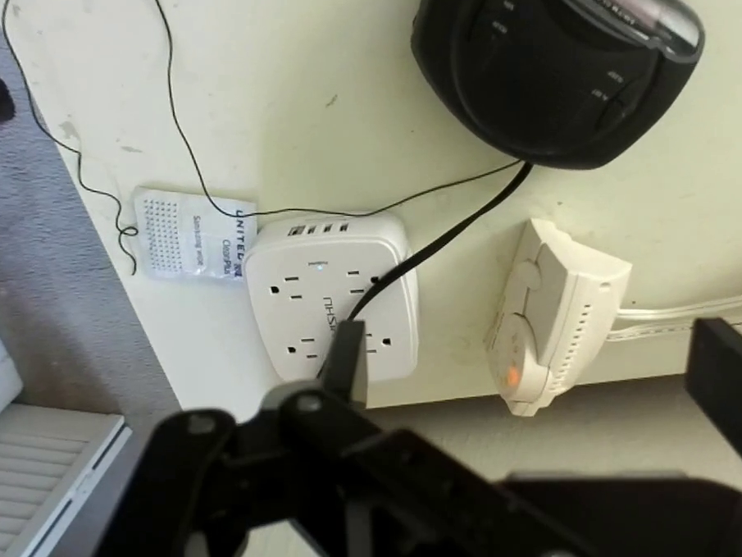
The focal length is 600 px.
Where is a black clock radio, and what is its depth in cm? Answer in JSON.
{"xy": [558, 47], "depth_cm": 28.3}
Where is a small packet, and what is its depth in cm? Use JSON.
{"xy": [194, 242], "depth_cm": 39.5}
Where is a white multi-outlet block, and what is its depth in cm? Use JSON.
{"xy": [318, 260], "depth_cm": 35.4}
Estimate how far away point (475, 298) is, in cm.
40.9
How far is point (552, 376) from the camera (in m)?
0.346
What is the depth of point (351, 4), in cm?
32.6
